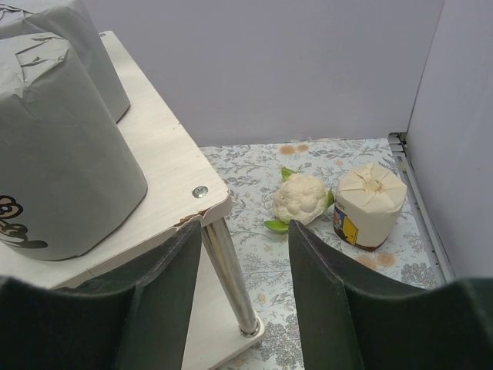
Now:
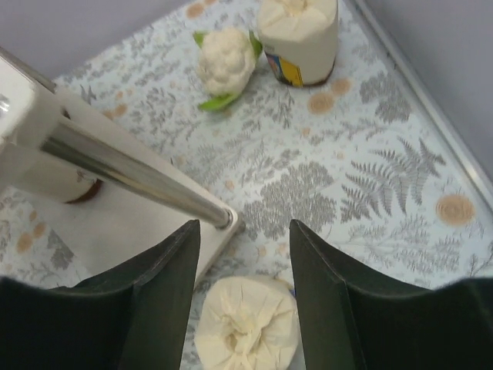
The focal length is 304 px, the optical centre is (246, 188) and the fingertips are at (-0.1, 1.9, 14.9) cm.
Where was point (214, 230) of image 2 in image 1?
[238, 333]
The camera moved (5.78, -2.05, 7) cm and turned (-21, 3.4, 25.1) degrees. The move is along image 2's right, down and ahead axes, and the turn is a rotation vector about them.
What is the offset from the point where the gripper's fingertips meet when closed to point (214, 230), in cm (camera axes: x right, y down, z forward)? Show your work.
Match in image 1: (238, 333)
Lens distortion: small
Without the rotation = (238, 333) rotated by (21, -3.4, -25.1) degrees = (256, 210)
Shift in x = 256 − 214 = 42 px
Pixels from centre = 256 − 246 = 10 px
Depth = (focal length × move right − pixels from centre × move ahead) / shift = (304 × 5.78 − 10 × 7) / 42 = (1757.12 − 70) / 42 = 1687.12 / 42 = 40.2 cm
Right of the camera = (x − centre x) × depth / focal length = (214 − 246) × 40.2 / 304 = -4.2 cm
Down from the camera = (y − centre y) × depth / focal length = (230 − 188) × 40.2 / 304 = 5.6 cm
Offset = (right, down, depth) − fingertips = (-4.2, 5.6, 40.2) − (-0.1, 1.9, 14.9) = (-4.1, 3.7, 25.3) cm
Would closing now pinch that exact spot? no
